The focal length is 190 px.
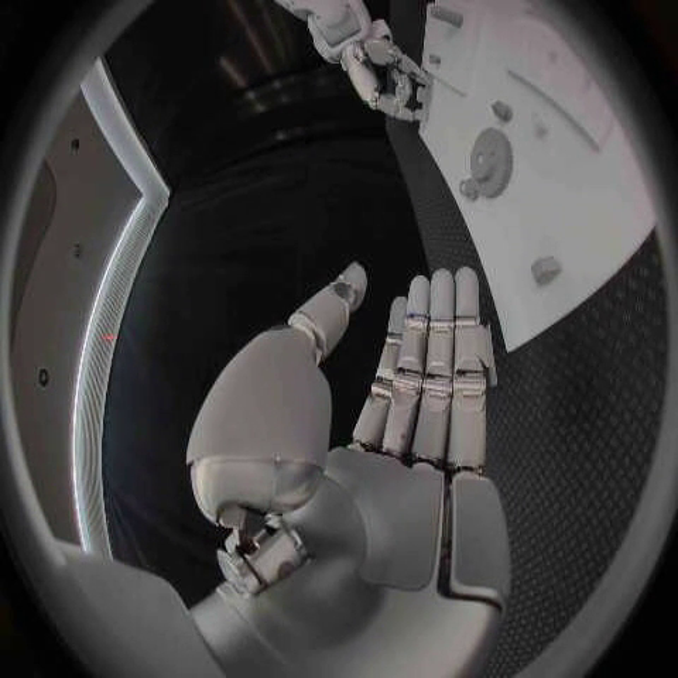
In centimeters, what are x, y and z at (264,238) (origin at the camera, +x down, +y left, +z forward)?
(-39.4, 38.0, 85.9)

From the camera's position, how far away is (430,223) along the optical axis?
366mm

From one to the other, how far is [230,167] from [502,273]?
74.56 inches

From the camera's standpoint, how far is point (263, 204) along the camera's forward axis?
96.5cm

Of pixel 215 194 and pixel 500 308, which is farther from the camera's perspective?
pixel 215 194

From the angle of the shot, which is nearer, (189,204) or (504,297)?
(504,297)

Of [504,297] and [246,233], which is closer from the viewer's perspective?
[504,297]

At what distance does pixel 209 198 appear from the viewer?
111.0 centimetres

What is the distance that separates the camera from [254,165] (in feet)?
3.784

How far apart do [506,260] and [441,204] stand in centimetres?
19.8

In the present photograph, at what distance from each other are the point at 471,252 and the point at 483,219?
2.09 inches

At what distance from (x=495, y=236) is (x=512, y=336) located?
92 millimetres

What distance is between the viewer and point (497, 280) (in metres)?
0.174

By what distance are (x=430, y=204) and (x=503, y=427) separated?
0.362 meters

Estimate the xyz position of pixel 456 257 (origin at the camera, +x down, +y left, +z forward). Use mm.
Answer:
(-106, -188, 275)

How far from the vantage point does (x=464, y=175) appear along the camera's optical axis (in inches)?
7.91

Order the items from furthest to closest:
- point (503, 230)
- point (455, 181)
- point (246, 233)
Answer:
point (246, 233) → point (455, 181) → point (503, 230)

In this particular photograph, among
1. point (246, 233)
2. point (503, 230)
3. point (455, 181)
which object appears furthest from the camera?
point (246, 233)

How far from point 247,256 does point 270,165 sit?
0.716 metres

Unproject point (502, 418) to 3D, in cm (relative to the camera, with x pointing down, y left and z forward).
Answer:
(7.7, -19.0, 17.5)

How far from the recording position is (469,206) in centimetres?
20.6

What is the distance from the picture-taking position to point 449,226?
0.929 ft

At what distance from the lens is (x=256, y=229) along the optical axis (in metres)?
0.894
